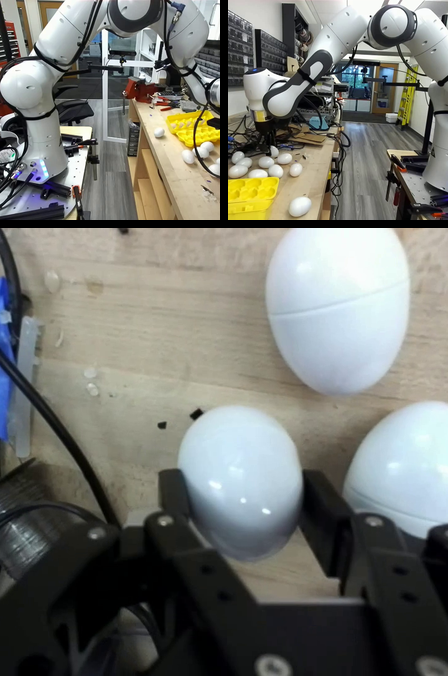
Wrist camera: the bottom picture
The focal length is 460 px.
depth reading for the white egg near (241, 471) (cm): 14.7
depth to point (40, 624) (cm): 8.3
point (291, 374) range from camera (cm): 19.9
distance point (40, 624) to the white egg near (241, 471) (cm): 8.0
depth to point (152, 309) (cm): 19.9
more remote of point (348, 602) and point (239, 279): point (239, 279)
